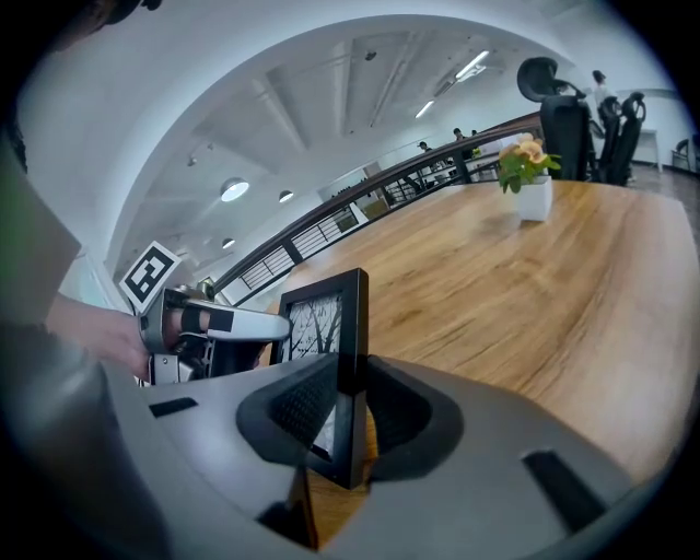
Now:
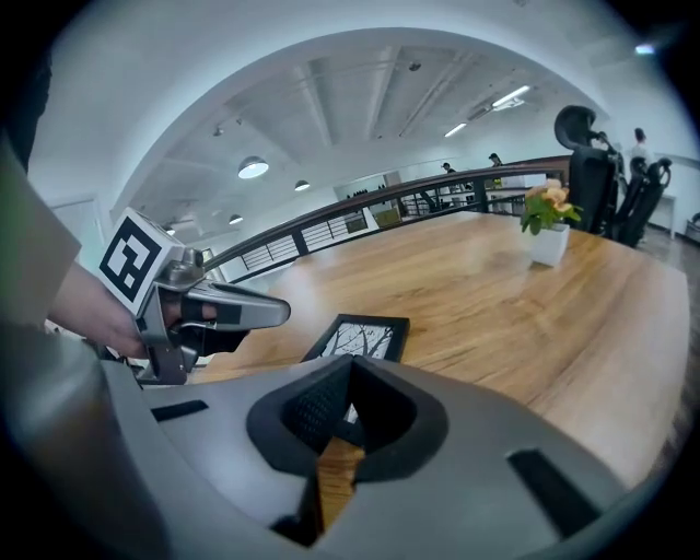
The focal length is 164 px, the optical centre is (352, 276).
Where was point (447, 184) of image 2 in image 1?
[427, 163]
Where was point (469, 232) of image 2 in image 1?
[455, 205]
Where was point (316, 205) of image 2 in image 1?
[303, 211]
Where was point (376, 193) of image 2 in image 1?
[359, 186]
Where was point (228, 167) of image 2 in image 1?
[209, 194]
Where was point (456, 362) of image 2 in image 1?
[455, 338]
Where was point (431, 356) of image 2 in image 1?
[429, 336]
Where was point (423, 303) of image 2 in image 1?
[416, 285]
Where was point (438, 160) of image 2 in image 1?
[413, 142]
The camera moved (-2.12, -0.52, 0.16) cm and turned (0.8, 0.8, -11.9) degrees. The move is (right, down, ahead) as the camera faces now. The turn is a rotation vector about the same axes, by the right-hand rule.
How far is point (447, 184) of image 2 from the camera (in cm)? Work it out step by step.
Same point in image 1: (427, 163)
Lens distortion: too large to triangulate
Estimated depth ≈ 85.0 cm
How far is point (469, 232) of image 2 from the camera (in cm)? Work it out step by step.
Same point in image 1: (455, 205)
Lens distortion: too large to triangulate
Estimated depth ≈ 46.2 cm
